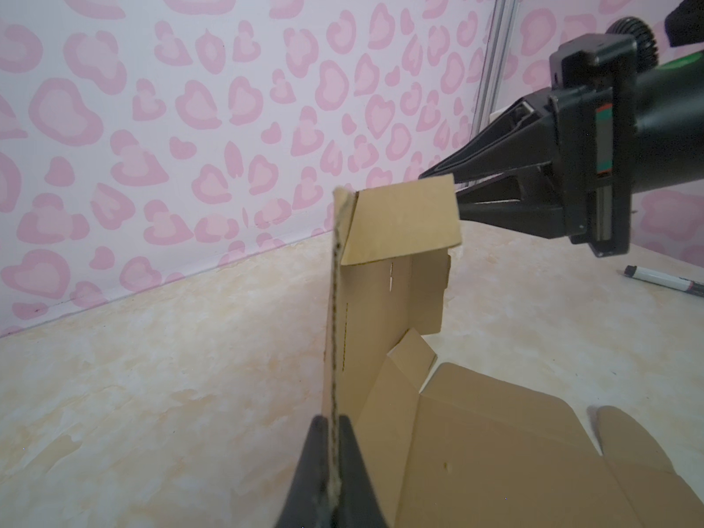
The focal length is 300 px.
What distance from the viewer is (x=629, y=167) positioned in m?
0.152

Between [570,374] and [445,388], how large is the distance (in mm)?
139

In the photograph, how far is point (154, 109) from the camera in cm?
39.5

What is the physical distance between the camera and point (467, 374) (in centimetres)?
33.1

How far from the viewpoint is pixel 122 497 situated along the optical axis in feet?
0.755

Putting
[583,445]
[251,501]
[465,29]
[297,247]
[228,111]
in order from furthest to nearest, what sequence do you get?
[465,29] > [297,247] > [228,111] > [583,445] > [251,501]

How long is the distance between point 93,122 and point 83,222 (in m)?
0.132

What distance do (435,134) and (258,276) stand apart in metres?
0.513

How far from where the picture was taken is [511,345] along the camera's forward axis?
1.211ft

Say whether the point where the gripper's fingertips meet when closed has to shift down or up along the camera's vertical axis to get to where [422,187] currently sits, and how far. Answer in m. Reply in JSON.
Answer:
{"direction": "up", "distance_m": 0.082}

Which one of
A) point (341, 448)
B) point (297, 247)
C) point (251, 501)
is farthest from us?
point (297, 247)

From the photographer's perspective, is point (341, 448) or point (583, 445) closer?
point (341, 448)

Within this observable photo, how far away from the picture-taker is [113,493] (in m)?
0.233

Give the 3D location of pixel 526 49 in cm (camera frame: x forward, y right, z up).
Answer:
(64.8, 36.1, 41.9)

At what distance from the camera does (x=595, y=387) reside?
0.326m

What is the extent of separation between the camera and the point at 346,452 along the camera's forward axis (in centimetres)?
7.6

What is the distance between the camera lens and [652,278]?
463 millimetres

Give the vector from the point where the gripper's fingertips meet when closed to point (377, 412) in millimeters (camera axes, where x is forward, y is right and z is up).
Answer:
(190, 32, -81)

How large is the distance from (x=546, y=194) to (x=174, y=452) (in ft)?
1.150

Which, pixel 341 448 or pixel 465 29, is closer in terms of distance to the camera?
pixel 341 448

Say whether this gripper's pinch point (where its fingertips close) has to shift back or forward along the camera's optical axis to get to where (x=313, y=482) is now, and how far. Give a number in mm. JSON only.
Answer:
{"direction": "back", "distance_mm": 28}

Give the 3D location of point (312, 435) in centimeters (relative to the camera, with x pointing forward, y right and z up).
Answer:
(8.2, -1.1, -4.5)

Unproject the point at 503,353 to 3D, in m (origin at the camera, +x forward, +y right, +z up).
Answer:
(0.359, 0.174, -0.098)

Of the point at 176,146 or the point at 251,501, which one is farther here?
the point at 176,146

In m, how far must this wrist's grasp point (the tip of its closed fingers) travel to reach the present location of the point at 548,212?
0.161

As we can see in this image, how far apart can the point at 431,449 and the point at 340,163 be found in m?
0.483

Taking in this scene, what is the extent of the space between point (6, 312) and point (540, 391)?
0.698 meters
